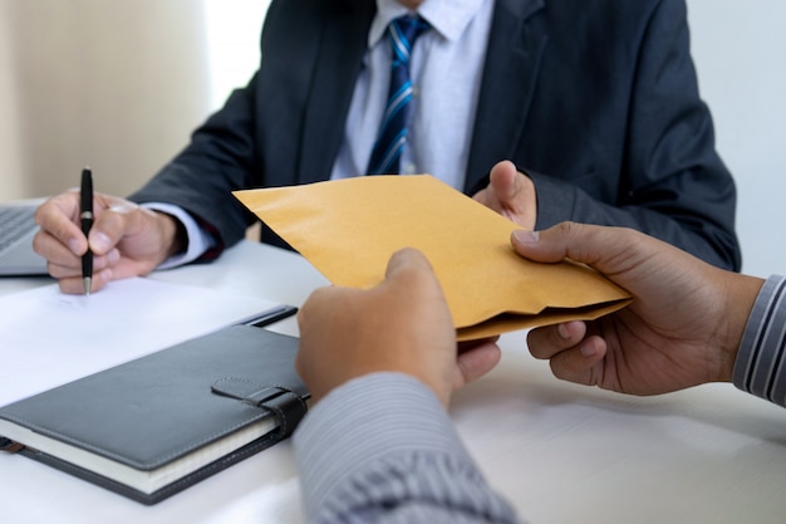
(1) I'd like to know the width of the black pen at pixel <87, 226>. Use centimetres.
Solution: Just about 0.9 centimetres.
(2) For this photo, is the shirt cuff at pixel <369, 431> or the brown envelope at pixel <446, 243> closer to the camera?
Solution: The shirt cuff, I think.
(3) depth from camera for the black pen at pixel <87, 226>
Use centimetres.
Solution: Around 113.2 centimetres.
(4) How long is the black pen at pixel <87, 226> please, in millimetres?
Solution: Somewhere around 118 millimetres.
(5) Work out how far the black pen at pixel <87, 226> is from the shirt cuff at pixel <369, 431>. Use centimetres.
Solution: About 50.8 centimetres apart.
